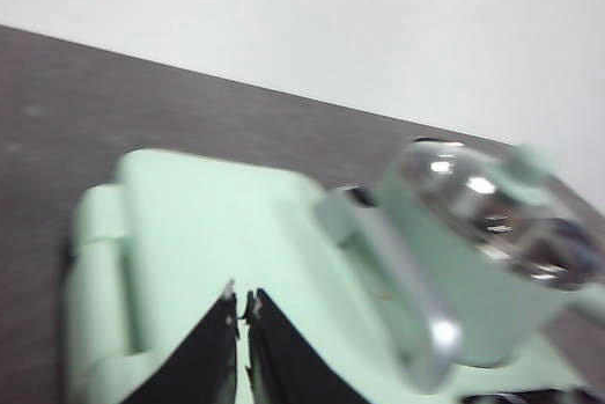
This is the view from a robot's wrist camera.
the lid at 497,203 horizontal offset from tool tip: Right 17 cm.
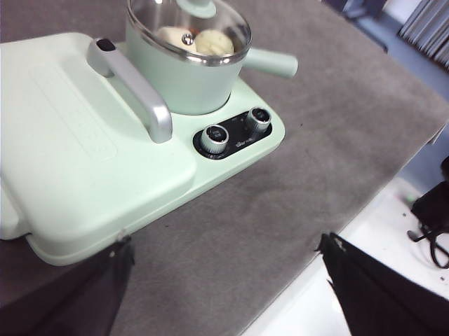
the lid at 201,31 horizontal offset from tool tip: Left 3 cm.
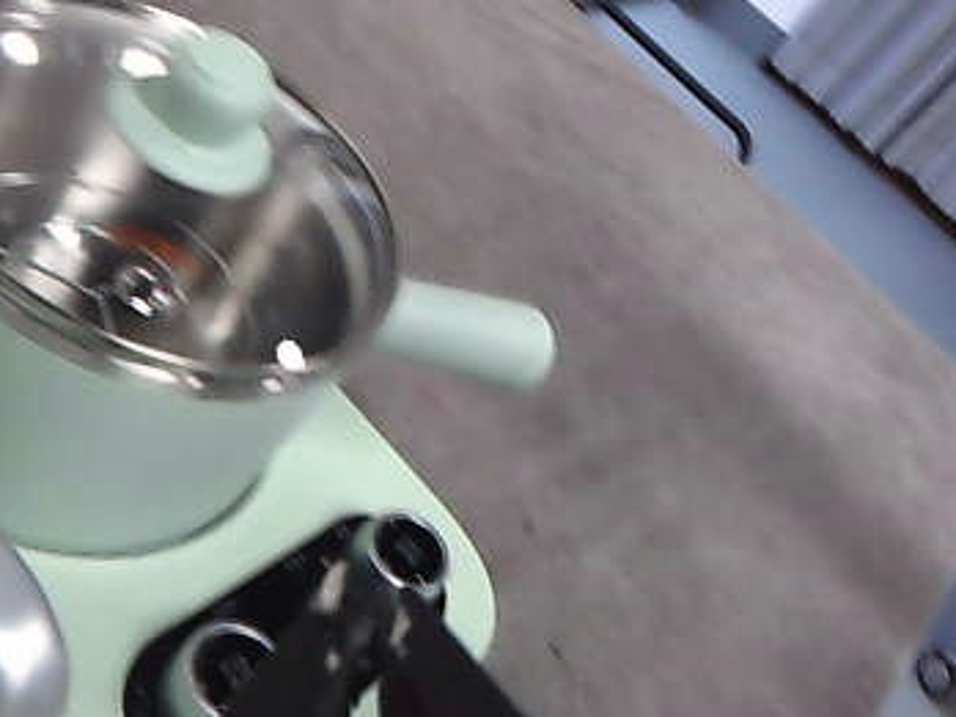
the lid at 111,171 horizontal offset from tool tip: Left 7 cm.
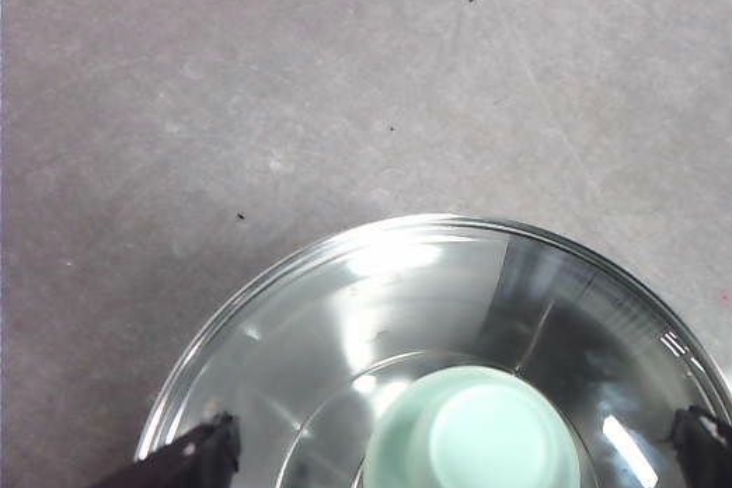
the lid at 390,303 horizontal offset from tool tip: Left 2 cm.
